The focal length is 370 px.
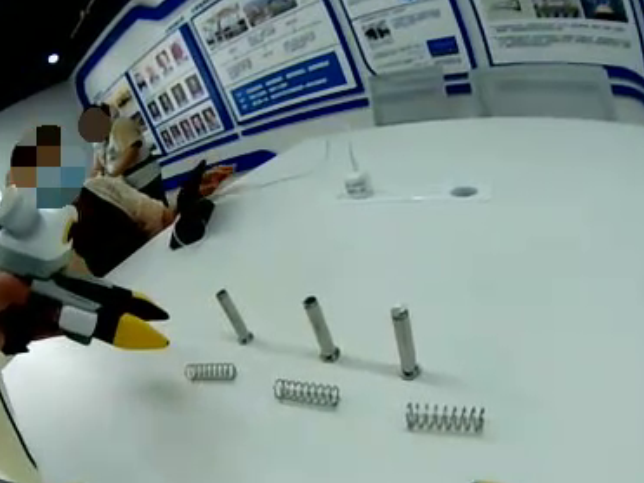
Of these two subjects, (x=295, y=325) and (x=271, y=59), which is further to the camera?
(x=271, y=59)

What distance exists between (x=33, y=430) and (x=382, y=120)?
2.060 meters

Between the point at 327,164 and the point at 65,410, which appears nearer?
the point at 65,410

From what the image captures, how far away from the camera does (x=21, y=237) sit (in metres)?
0.226

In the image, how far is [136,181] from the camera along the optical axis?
7.878 feet

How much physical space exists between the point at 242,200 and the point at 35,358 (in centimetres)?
55.9

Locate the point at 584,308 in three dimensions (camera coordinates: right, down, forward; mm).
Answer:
(223, 42, 248)

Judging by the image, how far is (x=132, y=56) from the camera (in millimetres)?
3030

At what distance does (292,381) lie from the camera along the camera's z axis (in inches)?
10.36

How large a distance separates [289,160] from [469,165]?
589 millimetres

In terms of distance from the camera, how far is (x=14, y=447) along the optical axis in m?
1.302

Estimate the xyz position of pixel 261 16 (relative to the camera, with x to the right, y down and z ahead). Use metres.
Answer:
(-0.369, -1.649, 2.252)

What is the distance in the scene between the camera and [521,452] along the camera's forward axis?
6.50 inches

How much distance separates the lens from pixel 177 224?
66.2 cm

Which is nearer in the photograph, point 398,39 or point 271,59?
point 398,39

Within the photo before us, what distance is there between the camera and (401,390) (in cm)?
23.8

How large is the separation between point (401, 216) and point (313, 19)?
217.6 cm
